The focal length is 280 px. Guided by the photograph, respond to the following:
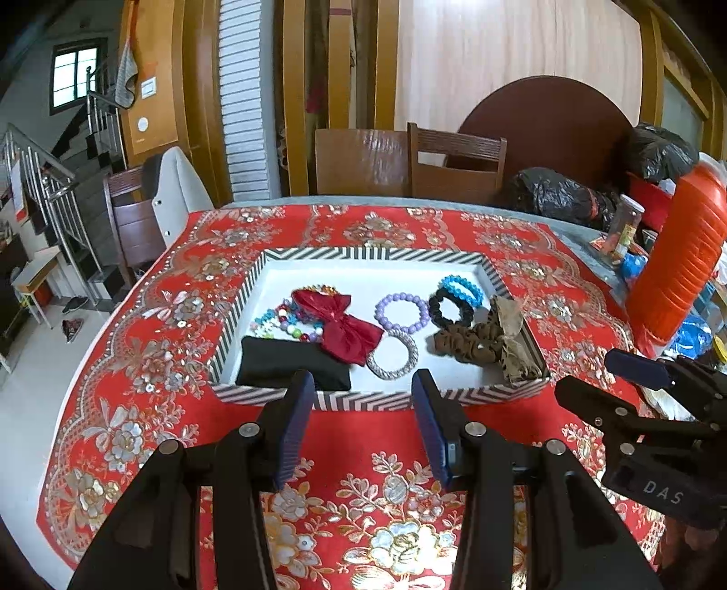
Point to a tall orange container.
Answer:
[681, 253]

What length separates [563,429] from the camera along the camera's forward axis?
0.717 ft

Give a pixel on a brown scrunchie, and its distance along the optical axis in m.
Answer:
(463, 342), 0.285 m

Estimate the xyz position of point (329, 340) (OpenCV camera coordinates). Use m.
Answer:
(-0.031, 0.031, 0.246)

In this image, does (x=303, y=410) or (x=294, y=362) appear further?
(x=294, y=362)

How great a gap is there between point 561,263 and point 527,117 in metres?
0.882

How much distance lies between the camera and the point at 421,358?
0.959 ft

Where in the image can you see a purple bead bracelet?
[401,313]

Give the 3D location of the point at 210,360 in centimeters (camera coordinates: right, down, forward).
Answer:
(-17.7, 6.4, 28.3)

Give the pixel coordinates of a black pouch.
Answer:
[291, 368]

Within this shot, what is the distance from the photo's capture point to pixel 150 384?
24.6 centimetres

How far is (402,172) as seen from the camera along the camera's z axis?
3.145 ft

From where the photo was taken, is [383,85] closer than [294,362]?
No

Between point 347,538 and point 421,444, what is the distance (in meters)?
0.106

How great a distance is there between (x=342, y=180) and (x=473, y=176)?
0.505 m

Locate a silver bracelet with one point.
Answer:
[393, 356]

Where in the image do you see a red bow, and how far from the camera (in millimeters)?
(345, 324), 288 millimeters

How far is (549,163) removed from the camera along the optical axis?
950 millimetres

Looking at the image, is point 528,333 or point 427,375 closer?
point 427,375

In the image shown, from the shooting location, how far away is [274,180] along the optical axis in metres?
1.154

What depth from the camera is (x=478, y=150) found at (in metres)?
0.870

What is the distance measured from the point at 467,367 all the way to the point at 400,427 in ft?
0.334

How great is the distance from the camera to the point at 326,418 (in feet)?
0.786
